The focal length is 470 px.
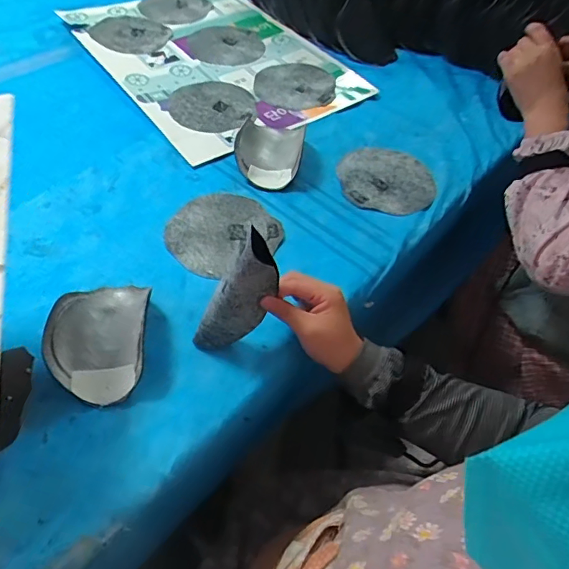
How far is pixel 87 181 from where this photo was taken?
0.68 m

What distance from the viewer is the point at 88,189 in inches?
26.11

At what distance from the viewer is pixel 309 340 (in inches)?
19.46

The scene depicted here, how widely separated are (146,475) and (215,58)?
78.0 centimetres

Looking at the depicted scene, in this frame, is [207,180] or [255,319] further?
[207,180]

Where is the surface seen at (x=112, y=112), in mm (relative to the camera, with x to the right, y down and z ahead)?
(-280, -280, 769)

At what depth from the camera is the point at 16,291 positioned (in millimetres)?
553

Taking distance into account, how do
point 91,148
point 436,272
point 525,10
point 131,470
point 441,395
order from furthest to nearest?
point 525,10 > point 436,272 > point 91,148 > point 441,395 > point 131,470

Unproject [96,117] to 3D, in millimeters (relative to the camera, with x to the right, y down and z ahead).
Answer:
(-302, -269, 759)

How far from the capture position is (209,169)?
71.2 cm

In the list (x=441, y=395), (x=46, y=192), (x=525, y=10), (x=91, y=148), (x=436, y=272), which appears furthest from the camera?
(x=525, y=10)

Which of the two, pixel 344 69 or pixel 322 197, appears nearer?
pixel 322 197

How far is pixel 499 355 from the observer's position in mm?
890

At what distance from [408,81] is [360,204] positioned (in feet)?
1.30

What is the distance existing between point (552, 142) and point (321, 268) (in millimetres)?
352

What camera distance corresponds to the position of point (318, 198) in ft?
2.29

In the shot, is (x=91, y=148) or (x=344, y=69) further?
(x=344, y=69)

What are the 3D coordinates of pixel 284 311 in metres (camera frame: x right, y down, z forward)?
(0.000, 0.028, 0.489)

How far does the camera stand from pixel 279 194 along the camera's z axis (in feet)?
2.27

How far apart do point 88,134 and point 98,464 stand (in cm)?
51.8

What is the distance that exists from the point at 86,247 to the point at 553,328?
2.304 feet

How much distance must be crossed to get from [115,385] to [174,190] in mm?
313

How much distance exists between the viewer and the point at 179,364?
50.4 centimetres
